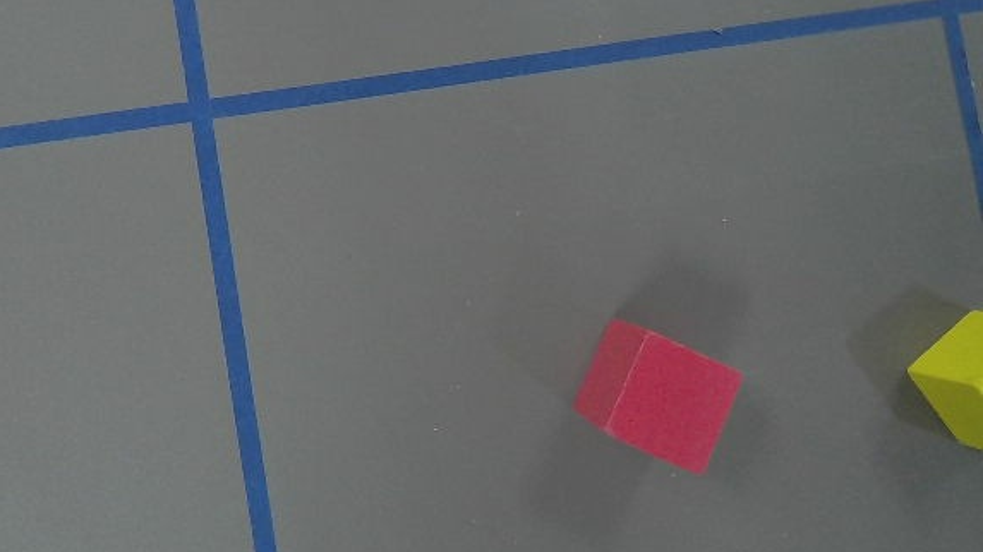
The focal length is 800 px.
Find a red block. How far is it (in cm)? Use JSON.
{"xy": [652, 393], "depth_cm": 35.2}
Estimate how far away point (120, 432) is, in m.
0.375
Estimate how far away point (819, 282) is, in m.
0.416
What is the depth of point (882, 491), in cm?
41.4
